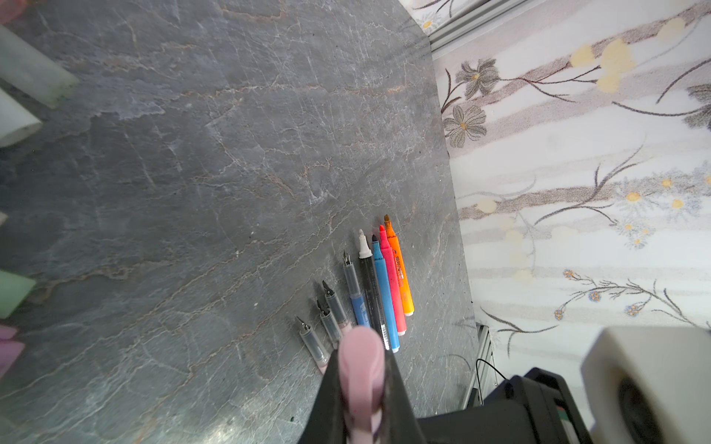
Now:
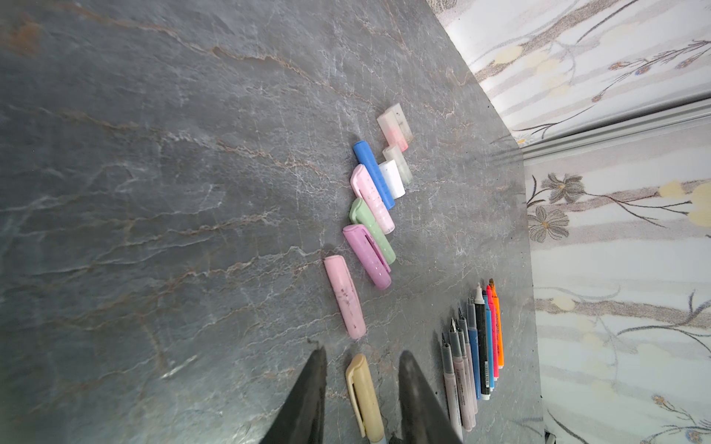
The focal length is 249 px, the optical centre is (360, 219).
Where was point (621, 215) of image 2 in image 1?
[535, 98]
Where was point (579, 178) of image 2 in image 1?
[493, 61]
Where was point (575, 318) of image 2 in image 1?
[497, 218]
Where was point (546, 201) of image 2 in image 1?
[462, 98]
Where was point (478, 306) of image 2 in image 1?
[363, 261]
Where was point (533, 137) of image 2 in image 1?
[440, 17]
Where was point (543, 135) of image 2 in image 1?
[451, 12]
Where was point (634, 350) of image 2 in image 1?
[549, 235]
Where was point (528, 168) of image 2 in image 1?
[440, 61]
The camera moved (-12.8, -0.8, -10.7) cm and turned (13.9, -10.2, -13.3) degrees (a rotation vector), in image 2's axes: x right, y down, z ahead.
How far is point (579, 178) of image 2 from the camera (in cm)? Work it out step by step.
Same point in image 1: (493, 61)
Lens distortion: small, but non-square pixels can throw off triangulation
Estimated depth ≈ 67.8 cm
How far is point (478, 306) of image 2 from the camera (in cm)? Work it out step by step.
Same point in image 1: (363, 261)
Lens distortion: small
With the camera's turn undone = (363, 261) rotated by (-13.9, 10.2, 13.3) degrees = (391, 333)
Disparity in x = 391 − 478 = -87 px
Pixels from centre = 391 − 360 = 31 px
Depth = (focal length × move right − pixels from centre × move ahead) ÷ disparity = (249 × (-12.8) − 31 × (-10.7)) ÷ (-87) = (-3187.2 − (-331.7)) ÷ (-87) = -2855.5 ÷ (-87) = 32.8 cm
